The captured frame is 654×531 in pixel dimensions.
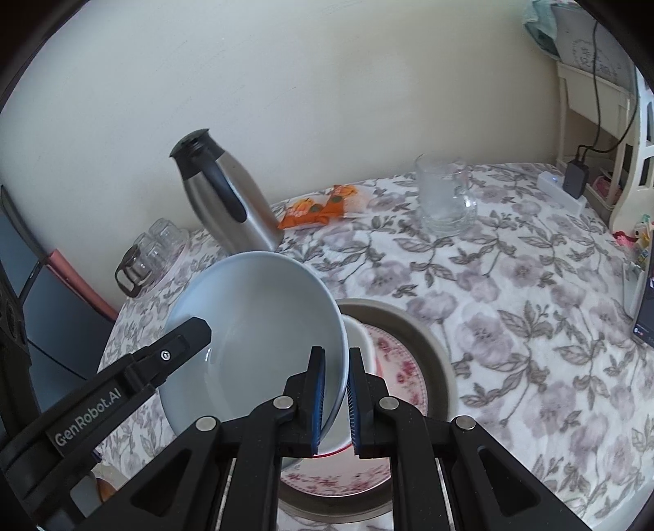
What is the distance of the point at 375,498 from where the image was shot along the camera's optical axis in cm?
15.3

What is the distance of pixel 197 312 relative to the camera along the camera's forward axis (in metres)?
0.142

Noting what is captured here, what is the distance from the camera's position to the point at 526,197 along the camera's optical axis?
1.161ft

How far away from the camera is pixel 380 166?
0.541m

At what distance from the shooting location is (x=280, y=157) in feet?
1.752

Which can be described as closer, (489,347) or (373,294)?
(489,347)

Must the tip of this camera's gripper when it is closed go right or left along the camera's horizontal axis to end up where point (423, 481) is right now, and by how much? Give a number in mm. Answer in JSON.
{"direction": "right", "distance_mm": 20}

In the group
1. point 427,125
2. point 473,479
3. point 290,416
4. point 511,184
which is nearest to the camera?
point 473,479

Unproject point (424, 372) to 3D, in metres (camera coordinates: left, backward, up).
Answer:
(-0.085, -0.211, -0.078)

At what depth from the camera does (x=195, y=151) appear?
308 millimetres

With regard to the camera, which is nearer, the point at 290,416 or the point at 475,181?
the point at 290,416

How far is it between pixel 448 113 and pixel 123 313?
104.1 centimetres

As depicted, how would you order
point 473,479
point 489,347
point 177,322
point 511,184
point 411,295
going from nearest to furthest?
point 473,479 → point 177,322 → point 489,347 → point 411,295 → point 511,184

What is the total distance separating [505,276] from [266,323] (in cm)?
31.7

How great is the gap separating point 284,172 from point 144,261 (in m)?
0.463

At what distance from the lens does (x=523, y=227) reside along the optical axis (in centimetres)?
31.9

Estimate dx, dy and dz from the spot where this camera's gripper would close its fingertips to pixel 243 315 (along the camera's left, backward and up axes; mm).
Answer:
(56, -21, 19)

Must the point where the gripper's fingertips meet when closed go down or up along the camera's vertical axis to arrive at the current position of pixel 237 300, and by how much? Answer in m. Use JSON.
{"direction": "up", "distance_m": 0.029}

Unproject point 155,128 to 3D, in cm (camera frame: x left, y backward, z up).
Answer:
(46.4, -43.8, 41.9)

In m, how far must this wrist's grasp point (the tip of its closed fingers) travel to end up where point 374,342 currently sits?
0.135

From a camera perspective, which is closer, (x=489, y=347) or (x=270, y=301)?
(x=270, y=301)

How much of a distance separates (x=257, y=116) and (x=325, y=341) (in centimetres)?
55.0

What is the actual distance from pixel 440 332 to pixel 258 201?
0.370 meters

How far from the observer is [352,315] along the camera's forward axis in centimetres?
27.7

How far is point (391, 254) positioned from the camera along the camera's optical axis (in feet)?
1.243

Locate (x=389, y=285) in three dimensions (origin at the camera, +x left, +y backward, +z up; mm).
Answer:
(-82, -348, 3)

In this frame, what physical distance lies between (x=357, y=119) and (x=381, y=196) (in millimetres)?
188
